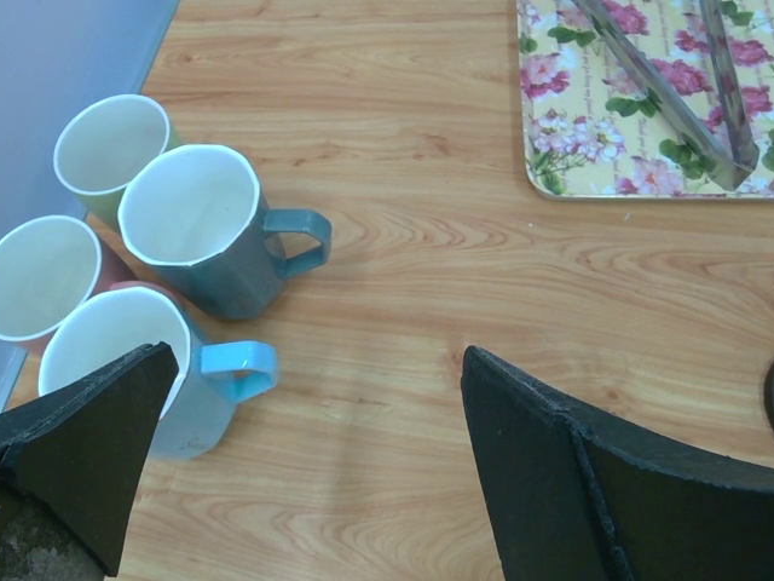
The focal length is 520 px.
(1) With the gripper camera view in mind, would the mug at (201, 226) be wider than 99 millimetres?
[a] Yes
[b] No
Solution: b
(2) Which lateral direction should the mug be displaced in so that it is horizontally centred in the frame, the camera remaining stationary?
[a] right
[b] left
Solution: a
